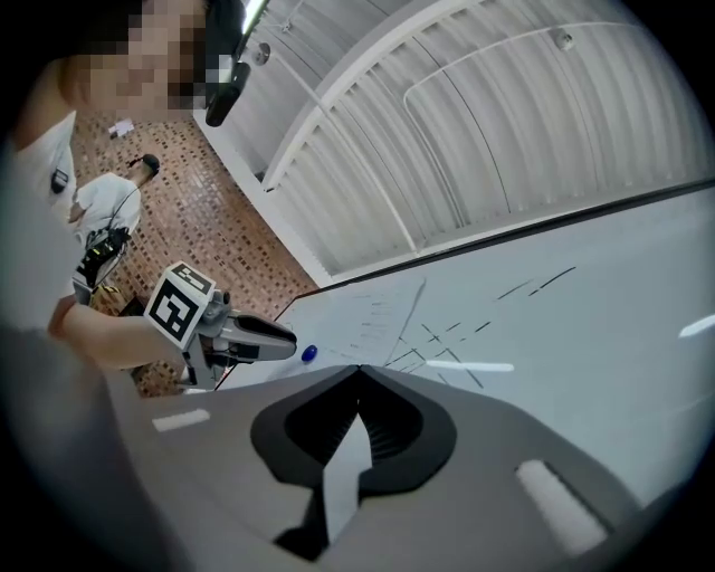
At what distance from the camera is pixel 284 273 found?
5.911 feet

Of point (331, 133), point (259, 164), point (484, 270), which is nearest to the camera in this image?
point (484, 270)

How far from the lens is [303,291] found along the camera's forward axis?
1936 millimetres

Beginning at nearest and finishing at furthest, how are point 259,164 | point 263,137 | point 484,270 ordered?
1. point 484,270
2. point 263,137
3. point 259,164

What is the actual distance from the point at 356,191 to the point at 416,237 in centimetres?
68.2

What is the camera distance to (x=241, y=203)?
1533mm

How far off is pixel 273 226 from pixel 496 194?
211.6 cm

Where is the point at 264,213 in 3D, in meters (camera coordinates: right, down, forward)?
(-1.082, -0.795, 1.701)

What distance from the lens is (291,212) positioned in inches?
80.32

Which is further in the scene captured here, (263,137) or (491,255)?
(263,137)

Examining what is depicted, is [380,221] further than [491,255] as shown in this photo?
Yes

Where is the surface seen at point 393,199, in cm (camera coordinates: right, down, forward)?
(29.1, -70.5, 131.4)

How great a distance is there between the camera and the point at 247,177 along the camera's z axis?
1570mm

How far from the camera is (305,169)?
1510mm

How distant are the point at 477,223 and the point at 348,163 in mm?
1163

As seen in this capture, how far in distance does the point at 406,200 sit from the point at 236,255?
167.8 cm

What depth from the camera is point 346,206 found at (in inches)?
62.73

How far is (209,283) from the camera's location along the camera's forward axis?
7.23 inches

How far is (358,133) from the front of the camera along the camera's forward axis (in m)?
1.052

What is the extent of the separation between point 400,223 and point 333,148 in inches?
35.55

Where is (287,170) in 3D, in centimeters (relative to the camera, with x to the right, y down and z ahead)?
(-80.5, -127.9, 161.6)

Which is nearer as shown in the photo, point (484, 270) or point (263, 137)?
point (484, 270)

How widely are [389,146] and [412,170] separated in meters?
0.248
